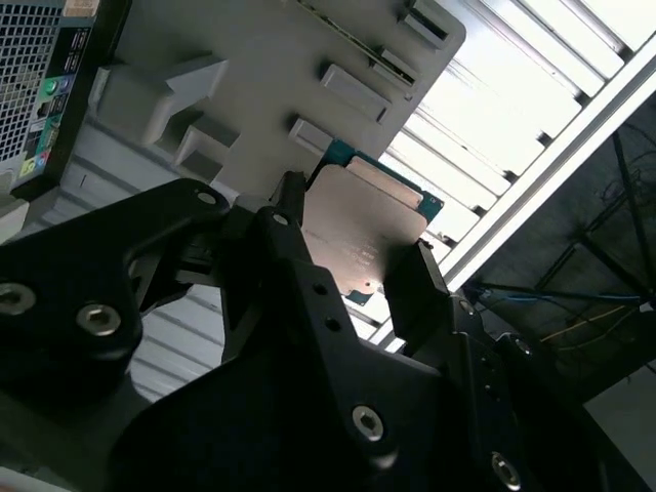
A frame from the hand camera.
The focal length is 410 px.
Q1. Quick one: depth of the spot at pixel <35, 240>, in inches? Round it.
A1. 3in.

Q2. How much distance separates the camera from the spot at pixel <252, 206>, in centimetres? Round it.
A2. 12cm.

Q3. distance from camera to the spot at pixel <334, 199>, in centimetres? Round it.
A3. 14cm.

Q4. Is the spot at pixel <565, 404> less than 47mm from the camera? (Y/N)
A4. N.

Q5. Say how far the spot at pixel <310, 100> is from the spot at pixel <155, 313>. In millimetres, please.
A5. 276mm.

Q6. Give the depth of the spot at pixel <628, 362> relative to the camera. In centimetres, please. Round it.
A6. 120cm.

